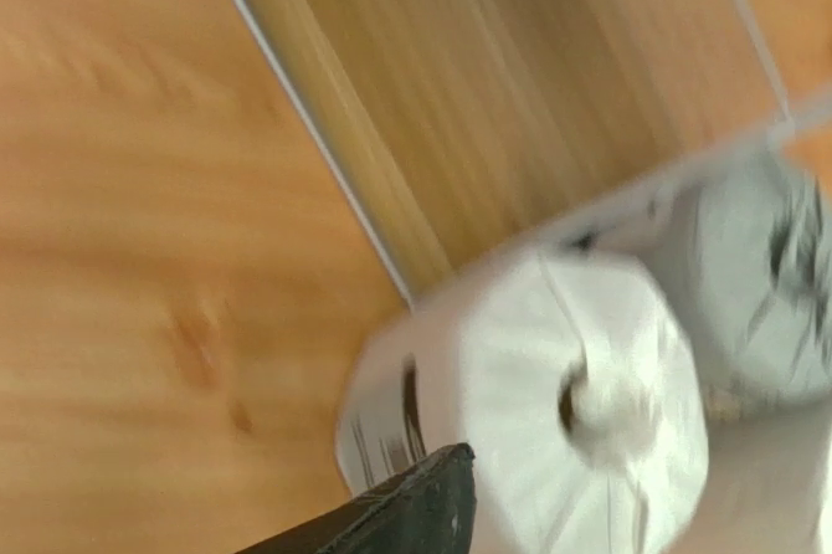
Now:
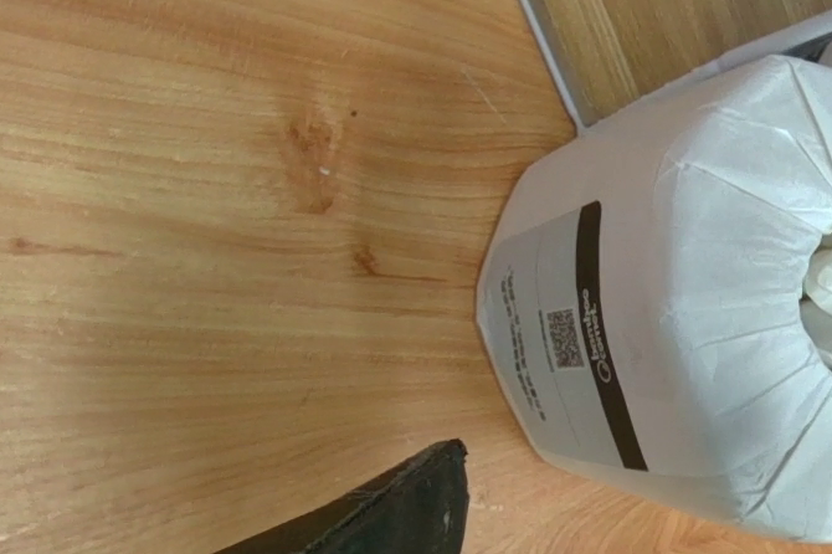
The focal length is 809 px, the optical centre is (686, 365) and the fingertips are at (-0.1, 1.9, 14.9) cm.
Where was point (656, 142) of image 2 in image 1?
[449, 318]
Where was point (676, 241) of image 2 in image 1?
[465, 385]
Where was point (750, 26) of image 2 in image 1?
[540, 213]
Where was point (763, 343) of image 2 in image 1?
[535, 449]
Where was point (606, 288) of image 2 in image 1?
[423, 423]
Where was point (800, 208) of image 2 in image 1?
[551, 356]
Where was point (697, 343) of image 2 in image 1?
[487, 454]
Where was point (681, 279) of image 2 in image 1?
[471, 411]
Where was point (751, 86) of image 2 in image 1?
[513, 276]
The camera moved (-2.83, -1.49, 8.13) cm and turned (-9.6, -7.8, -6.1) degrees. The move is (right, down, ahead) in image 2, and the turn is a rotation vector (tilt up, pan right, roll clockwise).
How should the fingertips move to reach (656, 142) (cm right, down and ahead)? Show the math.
In image 1: (449, 318)
Lens distortion: small
Without the rotation = (449, 318) rotated by (9.6, 7.8, 6.1) degrees = (574, 164)
Shift in x = 574 - 656 = -82 px
Pixels from centre = 574 - 686 = -112 px
Depth = (focal length * move right - pixels from centre * move ahead) / shift = (809 * (-2.83) - (-112) * 8.13) / (-82) = (-2289.47 - (-910.56)) / (-82) = -1378.91 / (-82) = 16.8 cm
Right of the camera = (x - centre x) * depth / focal length = (656 - 686) * 16.8 / 809 = -0.6 cm
Down from the camera = (y - centre y) * depth / focal length = (142 - 365) * 16.8 / 809 = -4.6 cm
Offset = (right, down, depth) - fingertips = (-0.6, -4.6, 16.8) - (-0.1, 1.9, 14.9) = (-0.5, -6.5, 1.9) cm
Between the fingers? no
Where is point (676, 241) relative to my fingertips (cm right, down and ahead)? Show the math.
In image 1: (465, 385)
Lens distortion: small
Without the rotation = (465, 385) rotated by (9.6, 7.8, 6.1) degrees = (584, 232)
Shift in x = 584 - 676 = -92 px
Pixels from centre = 584 - 686 = -102 px
Depth = (focal length * move right - pixels from centre * move ahead) / shift = (809 * (-2.83) - (-102) * 8.13) / (-92) = (-2289.47 - (-829.26)) / (-92) = -1460.21 / (-92) = 15.9 cm
Right of the camera = (x - centre x) * depth / focal length = (676 - 686) * 15.9 / 809 = -0.2 cm
Down from the camera = (y - centre y) * depth / focal length = (241 - 365) * 15.9 / 809 = -2.4 cm
Offset = (right, down, depth) - fingertips = (-0.2, -2.4, 15.9) - (-0.1, 1.9, 14.9) = (-0.1, -4.3, 1.0) cm
Between the fingers? no
